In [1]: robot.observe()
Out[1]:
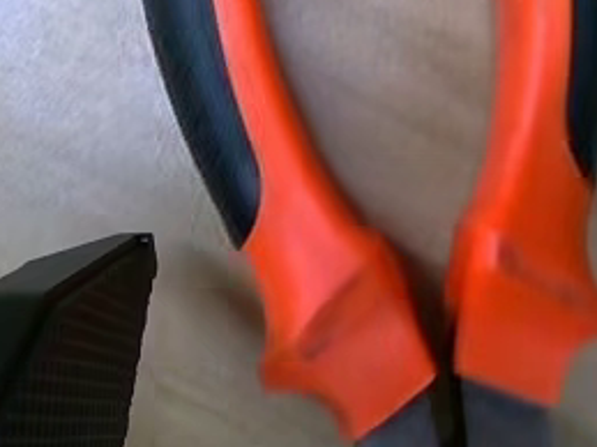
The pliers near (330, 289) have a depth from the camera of 10 cm.
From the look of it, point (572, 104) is 10 cm from the camera.
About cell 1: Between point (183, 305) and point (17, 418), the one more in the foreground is point (17, 418).
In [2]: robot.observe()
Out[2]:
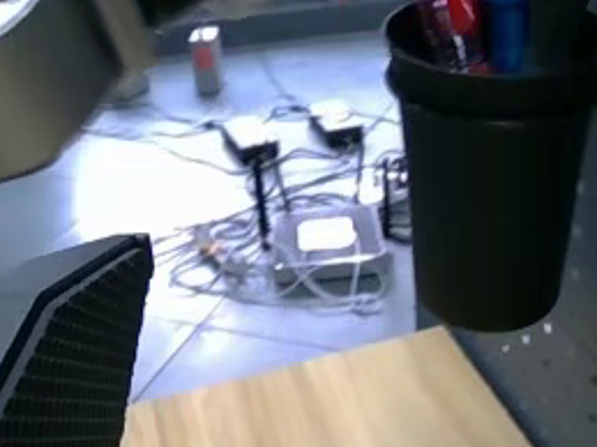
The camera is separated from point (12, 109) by 21 cm.
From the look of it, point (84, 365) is 8 cm from the camera.
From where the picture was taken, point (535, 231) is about 32 cm away.
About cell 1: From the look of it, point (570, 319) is 10 cm from the camera.
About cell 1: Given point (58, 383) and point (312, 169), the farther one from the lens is point (312, 169).
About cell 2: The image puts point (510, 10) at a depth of 31 cm.
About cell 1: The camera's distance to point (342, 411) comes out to 10 cm.
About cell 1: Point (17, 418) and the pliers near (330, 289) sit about 4 cm from each other.
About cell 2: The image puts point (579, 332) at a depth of 44 cm.
